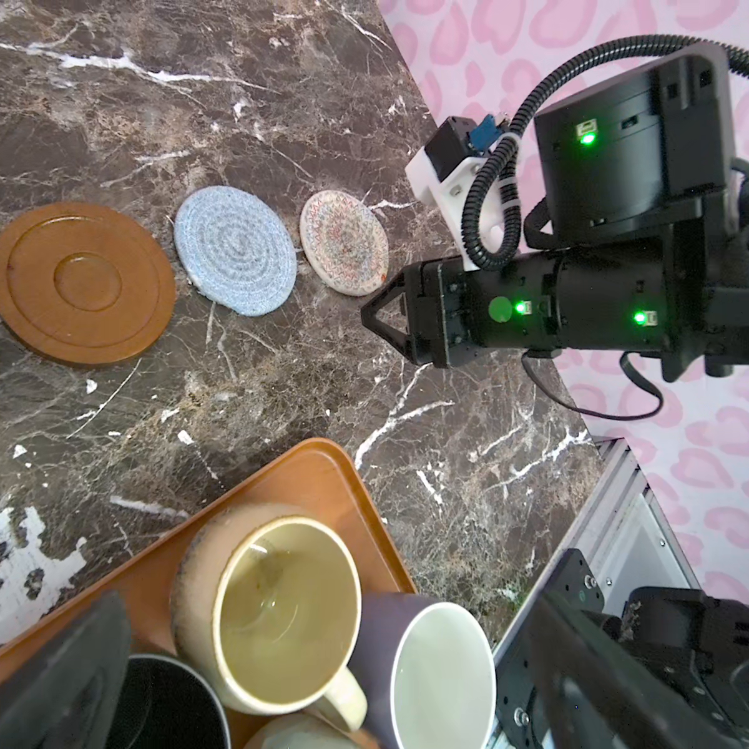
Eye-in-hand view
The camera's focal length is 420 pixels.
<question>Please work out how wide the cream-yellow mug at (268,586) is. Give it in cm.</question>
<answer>9.9</answer>
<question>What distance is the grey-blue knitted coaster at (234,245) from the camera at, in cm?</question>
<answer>35.0</answer>
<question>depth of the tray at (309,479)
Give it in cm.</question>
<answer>33.5</answer>
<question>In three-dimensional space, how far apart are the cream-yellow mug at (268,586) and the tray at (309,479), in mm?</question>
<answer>79</answer>
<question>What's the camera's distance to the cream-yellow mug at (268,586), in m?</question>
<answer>0.288</answer>
